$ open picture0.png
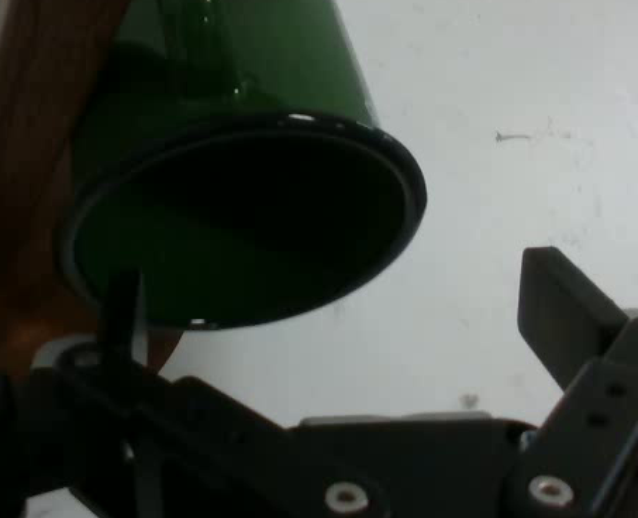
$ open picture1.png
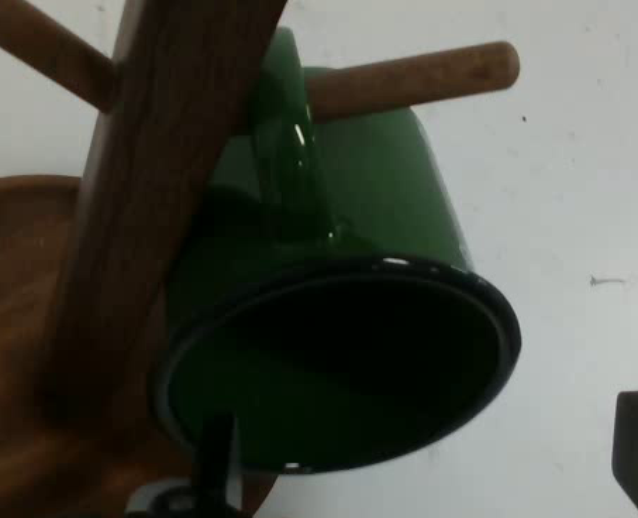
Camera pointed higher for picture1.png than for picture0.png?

yes

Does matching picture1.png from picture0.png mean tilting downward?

no

